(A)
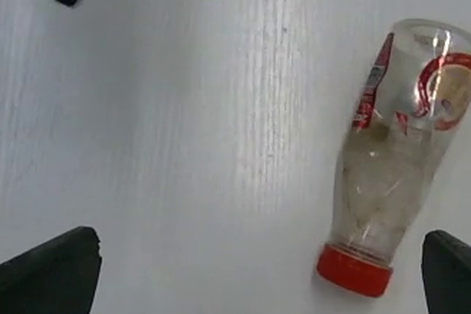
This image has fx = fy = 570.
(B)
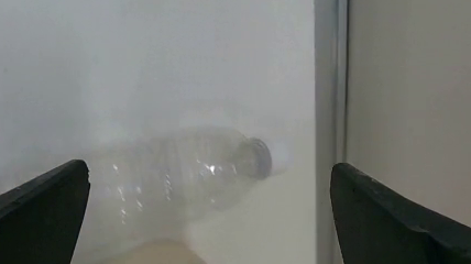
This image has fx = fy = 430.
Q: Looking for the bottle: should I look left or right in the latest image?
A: left
